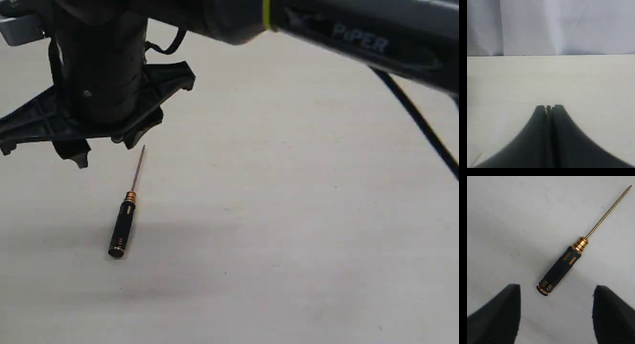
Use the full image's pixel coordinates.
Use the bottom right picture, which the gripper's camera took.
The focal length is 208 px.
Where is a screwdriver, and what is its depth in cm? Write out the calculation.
Pixel: (562, 267)
Opposite edges: (540, 292), (630, 185)
Apparent size = sqrt((630 - 540)^2 + (292 - 185)^2) = 140 px
Physical size ≈ 16.8 cm
Depth = focal length * physical size / apparent size = 208 * 16.8 / 140 = 25.0 cm
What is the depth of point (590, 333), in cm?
26.6
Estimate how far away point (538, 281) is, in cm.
26.6
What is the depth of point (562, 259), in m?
0.25
